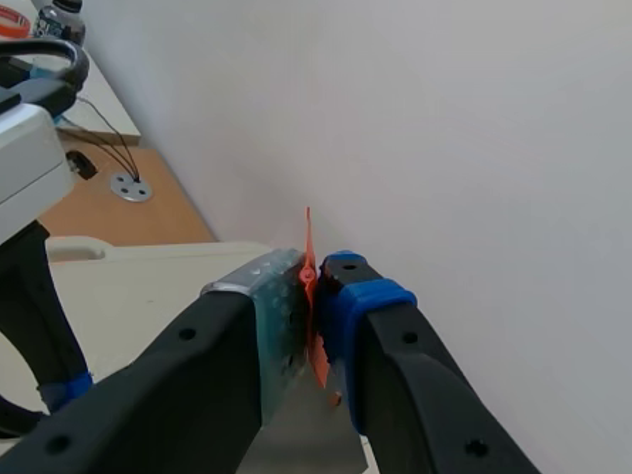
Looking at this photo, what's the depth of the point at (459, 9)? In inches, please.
roughly 25.2 in
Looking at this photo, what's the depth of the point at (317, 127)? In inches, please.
roughly 31.9 in
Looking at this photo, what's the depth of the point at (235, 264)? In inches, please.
roughly 24.0 in
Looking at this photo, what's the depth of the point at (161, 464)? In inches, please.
roughly 3.0 in
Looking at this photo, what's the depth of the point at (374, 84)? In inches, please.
roughly 29.0 in
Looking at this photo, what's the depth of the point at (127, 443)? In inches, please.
roughly 2.7 in
